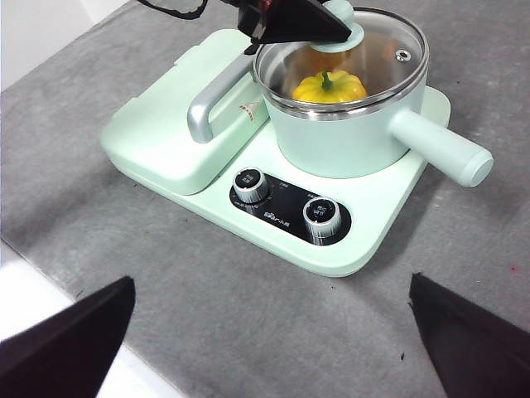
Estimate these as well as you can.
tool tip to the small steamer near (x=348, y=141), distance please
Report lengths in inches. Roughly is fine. 9 inches
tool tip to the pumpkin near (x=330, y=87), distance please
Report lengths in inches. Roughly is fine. 12 inches
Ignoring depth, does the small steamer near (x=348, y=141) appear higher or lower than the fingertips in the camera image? higher
